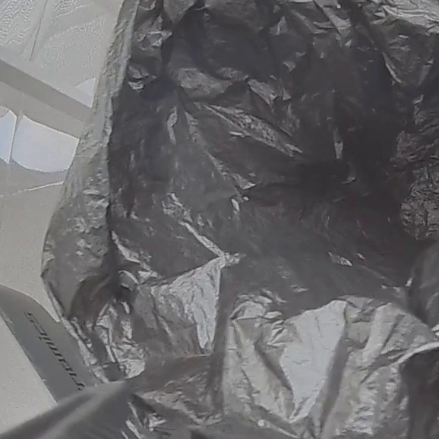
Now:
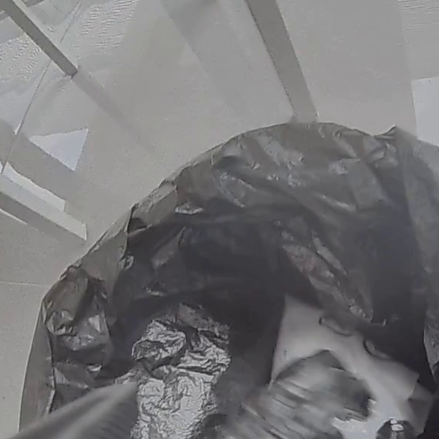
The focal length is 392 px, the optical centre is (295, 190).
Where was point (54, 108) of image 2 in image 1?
[63, 24]
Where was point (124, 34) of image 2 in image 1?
out of view
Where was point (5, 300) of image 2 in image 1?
[44, 202]
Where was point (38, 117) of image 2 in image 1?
[48, 36]
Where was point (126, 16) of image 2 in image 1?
out of view
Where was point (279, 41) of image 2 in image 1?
out of view
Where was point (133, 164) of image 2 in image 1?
hidden
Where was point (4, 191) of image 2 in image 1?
[32, 77]
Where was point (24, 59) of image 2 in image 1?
out of view
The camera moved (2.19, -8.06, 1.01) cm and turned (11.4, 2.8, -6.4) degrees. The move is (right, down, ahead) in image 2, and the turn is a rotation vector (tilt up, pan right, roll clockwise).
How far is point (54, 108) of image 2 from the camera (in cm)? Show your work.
In image 1: (63, 24)
Lens distortion: too large to triangulate
Depth ≈ 61.4 cm
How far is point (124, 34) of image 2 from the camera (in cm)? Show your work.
In image 1: out of view, so can't triangulate
Depth ≈ 65.2 cm
